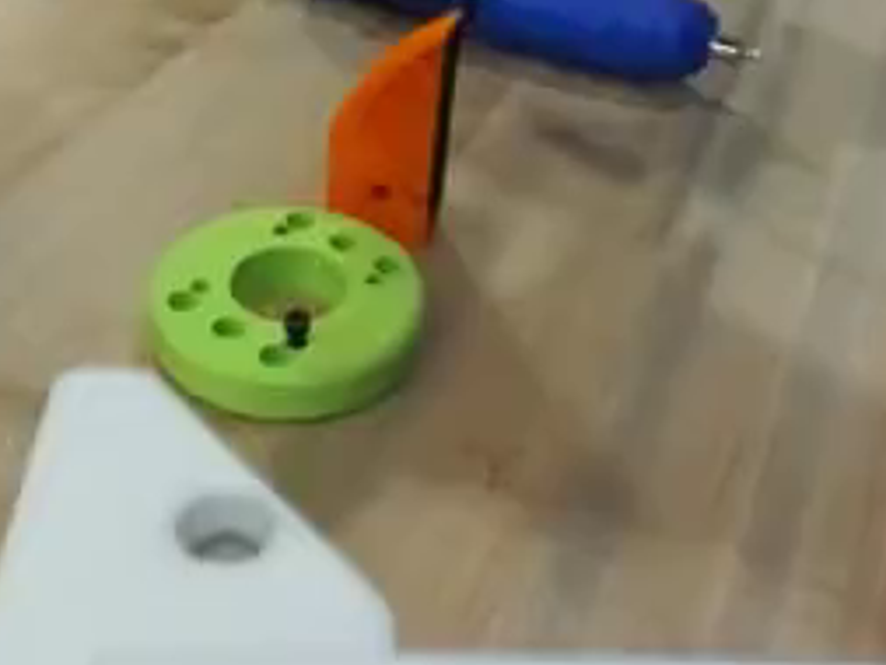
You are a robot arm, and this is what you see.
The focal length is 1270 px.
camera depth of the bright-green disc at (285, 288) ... 16.8 in
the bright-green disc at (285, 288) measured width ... 3.4 in
